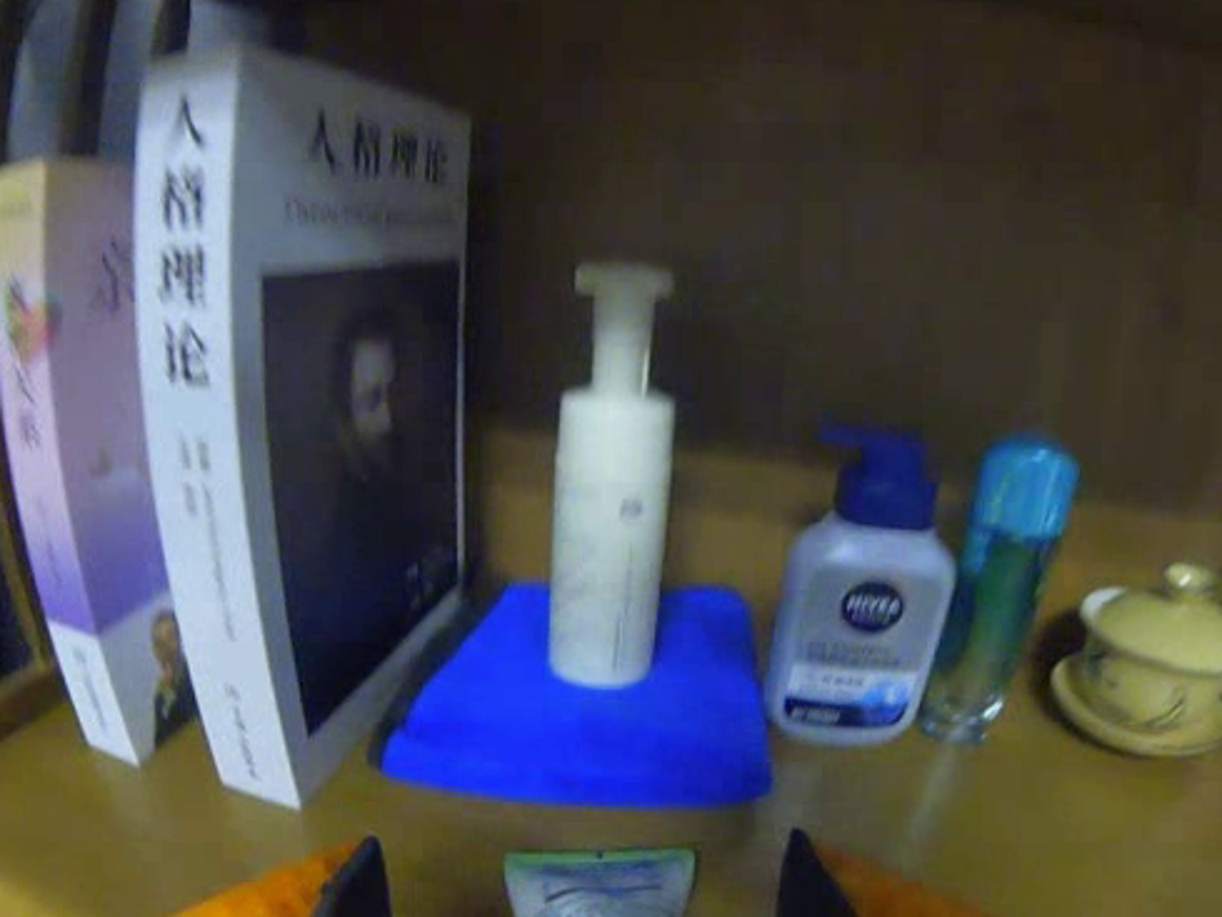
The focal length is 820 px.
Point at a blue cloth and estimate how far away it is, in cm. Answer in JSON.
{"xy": [521, 735], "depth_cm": 27.2}
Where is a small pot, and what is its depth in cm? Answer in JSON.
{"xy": [1153, 668], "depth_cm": 26.2}
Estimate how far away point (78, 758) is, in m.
0.258
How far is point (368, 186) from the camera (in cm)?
23.6
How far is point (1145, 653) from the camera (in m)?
0.262
